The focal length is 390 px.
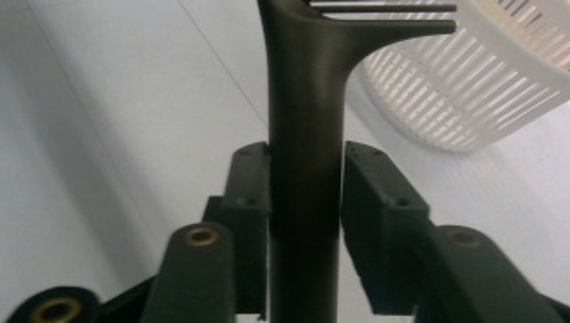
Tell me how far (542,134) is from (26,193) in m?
0.381

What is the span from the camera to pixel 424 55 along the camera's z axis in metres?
0.245

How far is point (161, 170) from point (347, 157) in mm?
136

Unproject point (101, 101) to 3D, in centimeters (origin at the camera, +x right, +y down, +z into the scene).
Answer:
(-10.3, -3.3, 21.4)

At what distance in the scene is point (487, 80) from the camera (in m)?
0.226

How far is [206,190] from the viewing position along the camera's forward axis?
210 millimetres

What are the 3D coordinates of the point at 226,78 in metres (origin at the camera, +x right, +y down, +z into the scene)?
(-0.039, -0.054, 0.254)

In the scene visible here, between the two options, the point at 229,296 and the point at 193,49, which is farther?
the point at 193,49

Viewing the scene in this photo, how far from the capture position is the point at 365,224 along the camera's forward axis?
0.274ft

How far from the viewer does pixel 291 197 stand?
0.094 meters

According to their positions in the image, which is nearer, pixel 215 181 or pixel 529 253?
pixel 215 181

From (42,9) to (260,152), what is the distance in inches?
8.40

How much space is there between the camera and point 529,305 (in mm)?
57

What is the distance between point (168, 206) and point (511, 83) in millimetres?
199

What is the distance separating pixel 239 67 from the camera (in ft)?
0.862

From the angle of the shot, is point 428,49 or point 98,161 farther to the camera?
point 428,49

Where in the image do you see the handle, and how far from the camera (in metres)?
(303, 103), 0.090 metres

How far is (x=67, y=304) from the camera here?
0.198ft
